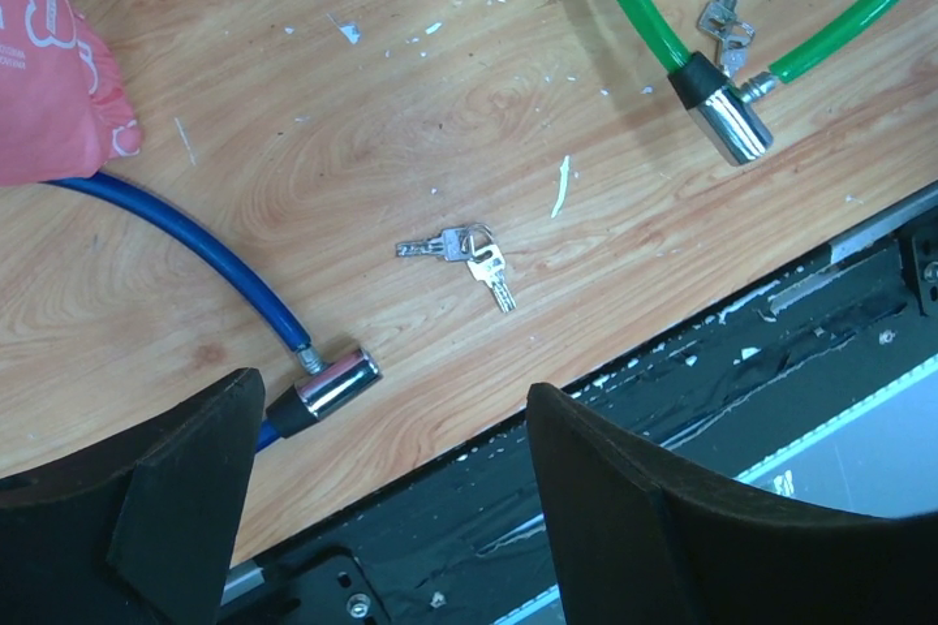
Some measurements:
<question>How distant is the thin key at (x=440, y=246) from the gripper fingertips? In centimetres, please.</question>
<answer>approx. 16.0cm</answer>
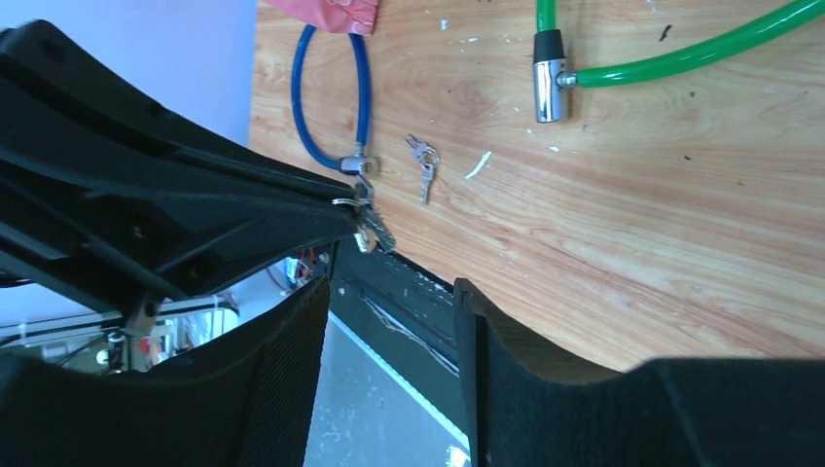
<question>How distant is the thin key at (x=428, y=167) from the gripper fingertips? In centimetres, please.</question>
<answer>approx. 26.3cm</answer>
